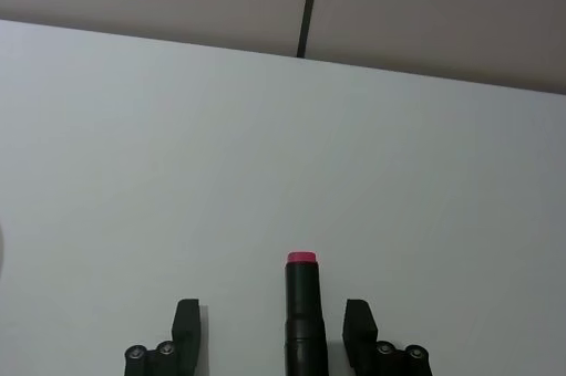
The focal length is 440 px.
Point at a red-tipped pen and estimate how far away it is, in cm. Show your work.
Pixel: (301, 313)
Edges: (285, 332), (325, 330)
Size in pixels = sqrt((325 - 285)^2 + (332 - 330)^2) = 40 px
Real size: about 1.4 cm
Depth = focal length * real size / size in pixels = 440 * 1.4 / 40 = 15.4 cm
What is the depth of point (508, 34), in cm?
23.2
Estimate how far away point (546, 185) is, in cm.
21.4
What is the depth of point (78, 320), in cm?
17.5
